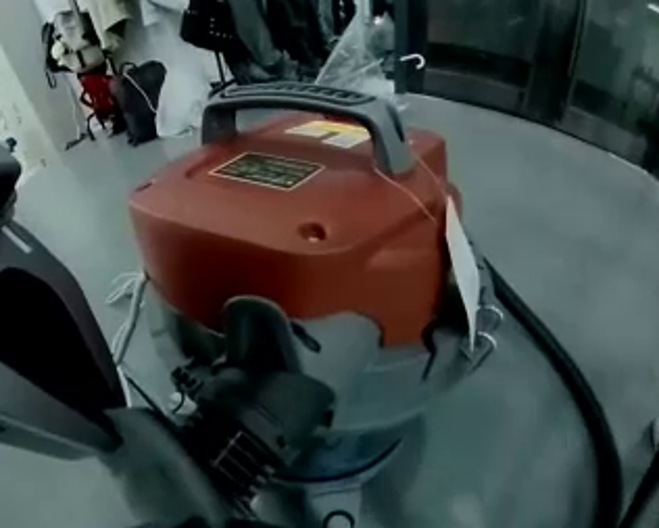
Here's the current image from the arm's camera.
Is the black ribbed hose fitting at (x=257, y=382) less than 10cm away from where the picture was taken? no
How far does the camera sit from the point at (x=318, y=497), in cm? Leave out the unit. 33
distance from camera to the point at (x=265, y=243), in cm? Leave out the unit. 14
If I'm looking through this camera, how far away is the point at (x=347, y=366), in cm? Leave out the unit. 16
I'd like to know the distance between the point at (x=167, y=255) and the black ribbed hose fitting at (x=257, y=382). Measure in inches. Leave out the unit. 3
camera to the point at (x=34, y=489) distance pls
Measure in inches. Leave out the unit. 11
